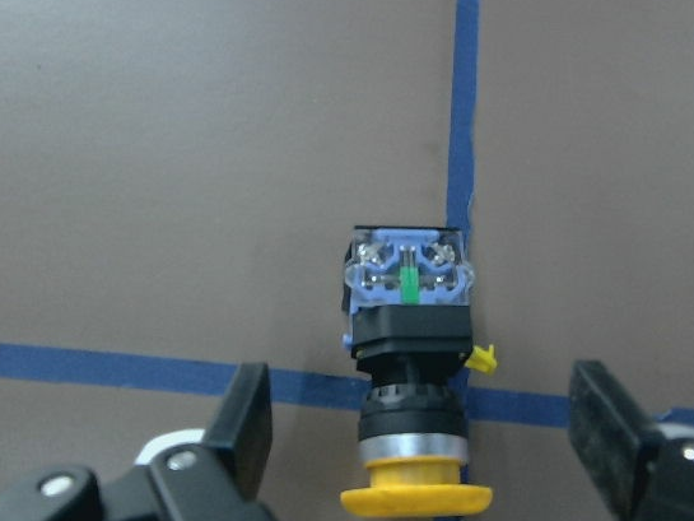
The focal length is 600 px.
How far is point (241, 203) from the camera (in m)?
0.205
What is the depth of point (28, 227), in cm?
19.4
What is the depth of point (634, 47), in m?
0.252
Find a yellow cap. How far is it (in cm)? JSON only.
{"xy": [415, 487], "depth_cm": 14.6}
